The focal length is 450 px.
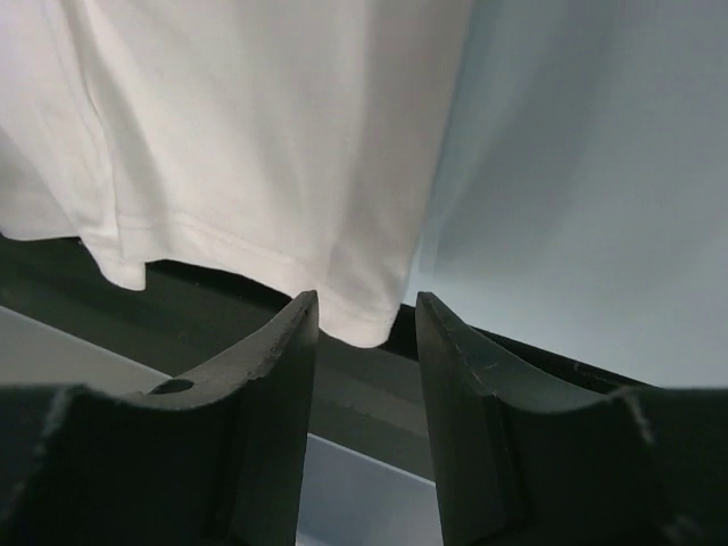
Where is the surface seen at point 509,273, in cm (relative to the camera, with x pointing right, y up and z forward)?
(5.1, 0.3, 15.3)

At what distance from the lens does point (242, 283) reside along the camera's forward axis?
214 mm

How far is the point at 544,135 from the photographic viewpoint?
0.119 meters

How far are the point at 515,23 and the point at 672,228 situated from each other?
7.3 centimetres

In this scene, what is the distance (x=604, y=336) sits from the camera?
0.508ft

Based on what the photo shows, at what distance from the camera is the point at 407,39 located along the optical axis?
0.395ft

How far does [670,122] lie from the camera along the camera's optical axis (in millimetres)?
106

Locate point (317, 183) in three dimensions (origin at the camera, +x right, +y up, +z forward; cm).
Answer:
(-1.8, 3.8, 16.6)

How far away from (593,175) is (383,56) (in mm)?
70

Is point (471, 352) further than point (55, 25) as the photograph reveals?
No

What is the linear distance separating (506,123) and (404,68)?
3.4 cm

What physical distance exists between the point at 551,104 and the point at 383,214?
0.068 metres

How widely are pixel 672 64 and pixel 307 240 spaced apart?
0.432ft

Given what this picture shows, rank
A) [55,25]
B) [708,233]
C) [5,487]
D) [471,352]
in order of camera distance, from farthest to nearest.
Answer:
[55,25] > [708,233] > [471,352] > [5,487]

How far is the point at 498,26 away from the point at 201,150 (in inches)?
4.89

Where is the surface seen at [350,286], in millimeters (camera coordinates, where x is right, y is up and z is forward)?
(-6, -1, 179)

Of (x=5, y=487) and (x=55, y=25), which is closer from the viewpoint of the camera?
(x=5, y=487)

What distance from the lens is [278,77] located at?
0.145 m

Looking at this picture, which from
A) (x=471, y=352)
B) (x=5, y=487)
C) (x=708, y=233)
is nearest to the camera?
(x=5, y=487)

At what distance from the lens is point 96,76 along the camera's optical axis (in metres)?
0.165

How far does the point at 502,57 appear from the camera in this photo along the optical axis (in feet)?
0.362

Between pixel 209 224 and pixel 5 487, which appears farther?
pixel 209 224

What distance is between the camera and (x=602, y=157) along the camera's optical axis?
117 mm
